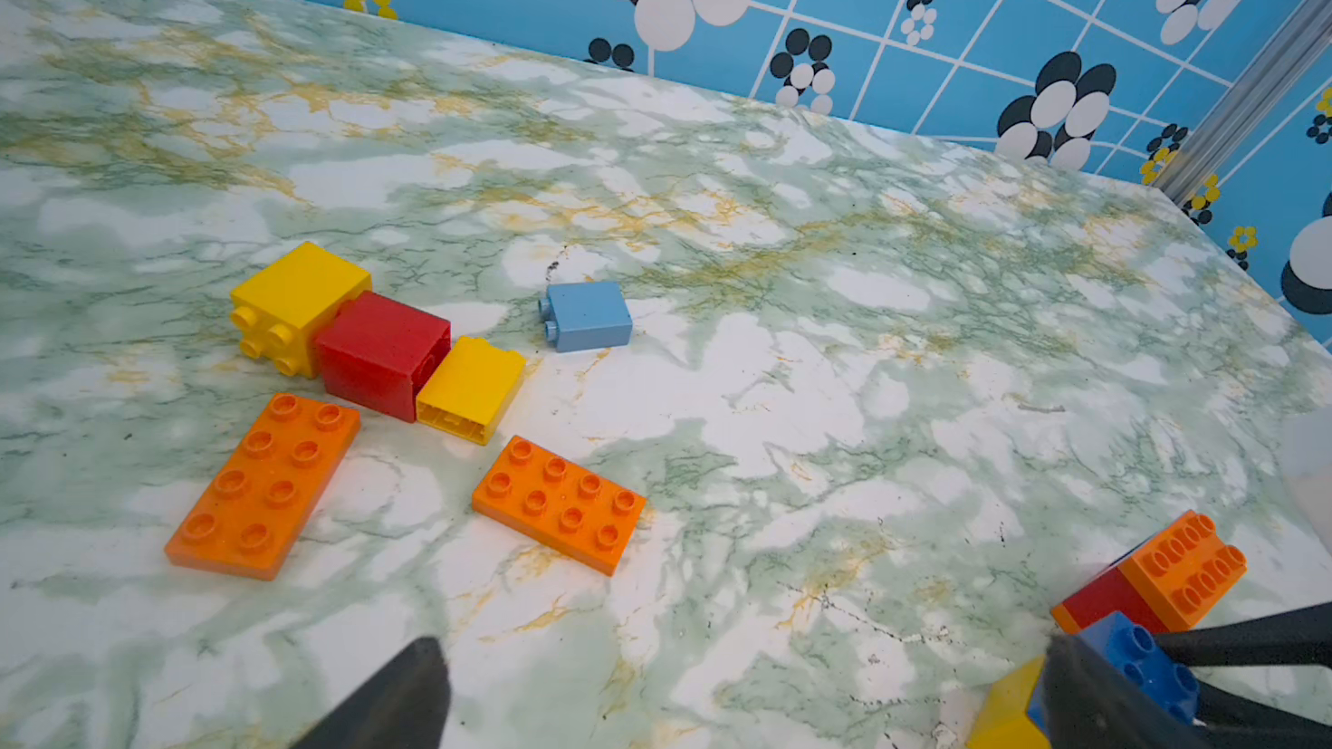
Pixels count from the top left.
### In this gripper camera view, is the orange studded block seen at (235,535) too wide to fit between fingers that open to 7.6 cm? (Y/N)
N

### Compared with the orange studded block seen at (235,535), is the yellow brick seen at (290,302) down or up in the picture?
up

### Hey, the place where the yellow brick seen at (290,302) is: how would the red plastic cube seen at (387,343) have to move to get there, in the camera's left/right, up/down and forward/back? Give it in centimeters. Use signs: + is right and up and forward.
[-3.9, 1.6, -0.2]

